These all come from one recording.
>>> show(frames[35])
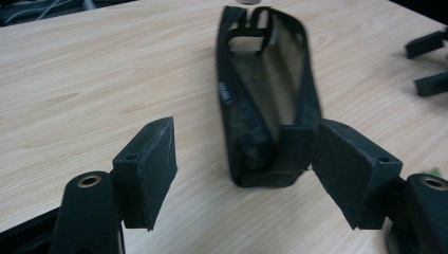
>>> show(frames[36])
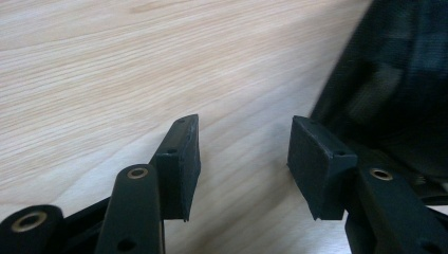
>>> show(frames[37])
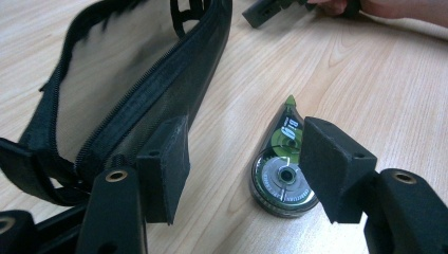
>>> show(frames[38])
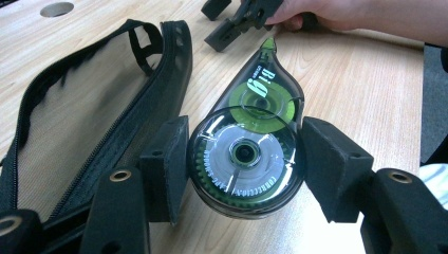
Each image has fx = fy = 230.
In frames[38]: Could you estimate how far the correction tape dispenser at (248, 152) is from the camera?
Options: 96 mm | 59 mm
96 mm

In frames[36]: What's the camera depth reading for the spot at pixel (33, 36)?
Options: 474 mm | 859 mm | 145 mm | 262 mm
145 mm

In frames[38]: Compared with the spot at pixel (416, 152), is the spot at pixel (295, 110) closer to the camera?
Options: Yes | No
Yes

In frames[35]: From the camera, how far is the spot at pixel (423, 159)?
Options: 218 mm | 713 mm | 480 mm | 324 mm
218 mm

